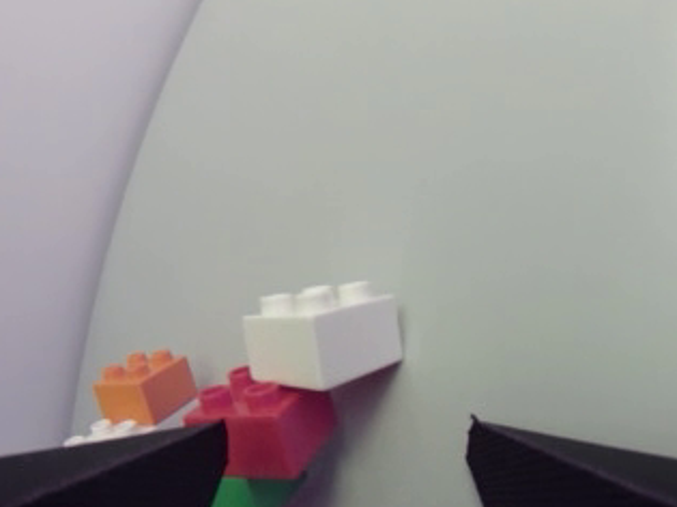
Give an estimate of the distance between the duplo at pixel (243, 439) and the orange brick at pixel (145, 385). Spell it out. three inches
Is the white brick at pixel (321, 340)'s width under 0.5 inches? nope
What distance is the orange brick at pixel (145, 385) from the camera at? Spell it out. seven inches
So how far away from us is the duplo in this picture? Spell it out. five inches
